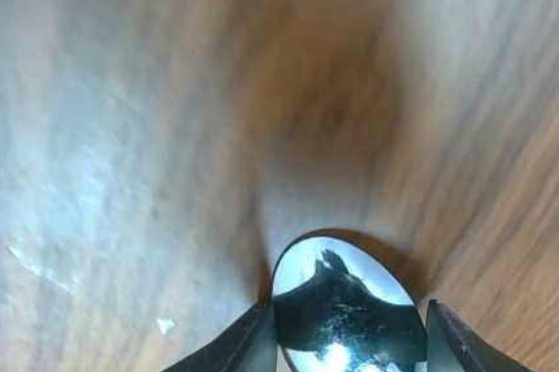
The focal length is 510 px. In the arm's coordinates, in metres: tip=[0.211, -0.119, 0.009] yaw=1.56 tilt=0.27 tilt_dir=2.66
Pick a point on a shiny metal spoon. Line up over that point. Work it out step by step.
Shiny metal spoon: pixel (349, 323)
Spot straight below the gripper: (352, 314)
Offset right in the picture ≈ -0.002 m
Offset up in the picture ≈ 0.001 m
Picture right, in the arm's axes = (cos(yaw), sin(yaw)) = (cos(1.56), sin(1.56)) = (0.011, 1.000)
Picture up, in the arm's axes = (-sin(yaw), cos(yaw)) = (-1.000, 0.011)
Move = offset right × picture right + offset up × picture up = -0.002 × (0.011, 1.000) + 0.001 × (-1.000, 0.011) = (-0.001, -0.002) m
New position = tip + move = (0.211, -0.119) + (-0.001, -0.002) = (0.210, -0.121) m
Length of the move = √((-0.001)² + (-0.002)²) = 0.002 m
Already lined up (within 0.02 m)? 0.002 < 0.02, so yes
